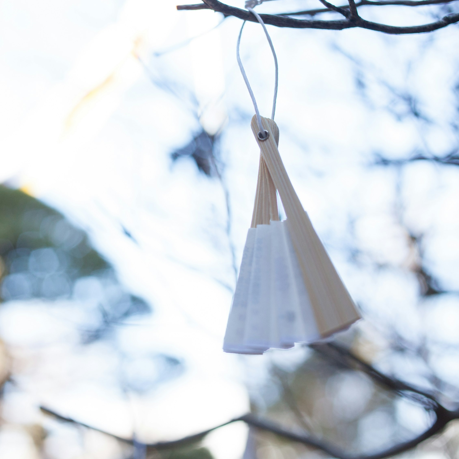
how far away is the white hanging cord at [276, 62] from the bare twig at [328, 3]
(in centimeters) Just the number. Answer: 3.1
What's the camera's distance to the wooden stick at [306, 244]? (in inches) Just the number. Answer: 8.1
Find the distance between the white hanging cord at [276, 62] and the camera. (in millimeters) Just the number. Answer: 232
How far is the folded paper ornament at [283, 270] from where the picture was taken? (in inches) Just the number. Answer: 8.1
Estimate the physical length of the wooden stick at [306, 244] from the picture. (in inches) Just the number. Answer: 3.1
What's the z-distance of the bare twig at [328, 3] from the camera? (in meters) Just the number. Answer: 0.231
